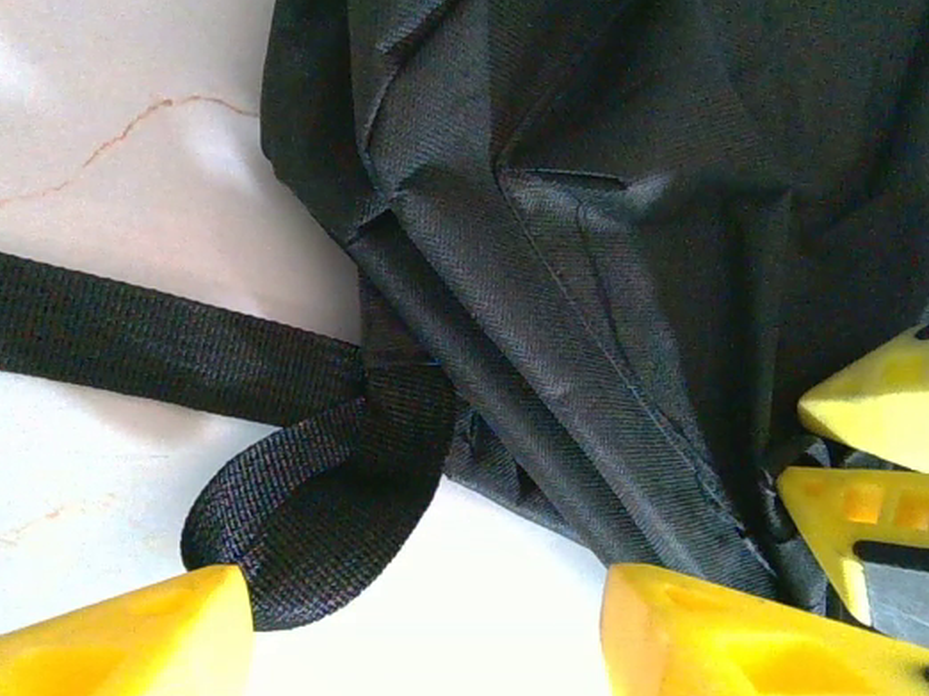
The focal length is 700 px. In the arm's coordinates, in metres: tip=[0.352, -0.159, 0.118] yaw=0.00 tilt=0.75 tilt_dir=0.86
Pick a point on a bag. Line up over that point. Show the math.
Bag: pixel (639, 171)
Going straight down, the gripper lands at: (272, 533)
Error right in the image ≈ 0.087 m
Error up in the image ≈ 0.084 m
Image right, in the arm's axes = (cos(yaw), sin(yaw)) = (cos(0.00), sin(0.00)) = (1.000, 0.000)
Image up, in the arm's axes = (-sin(yaw), cos(yaw)) = (0.000, 1.000)
Move = error right × image right + error up × image up = 0.087 × (1.000, 0.000) + 0.084 × (0.000, 1.000) = (0.087, 0.084) m
Goal = tip + move = (0.352, -0.159) + (0.087, 0.084) = (0.439, -0.075) m
Distance to move = √(0.087² + 0.084²) = 0.121 m
Lined up before moving (within 0.02 m)? 0.121 ≥ 0.02, so no
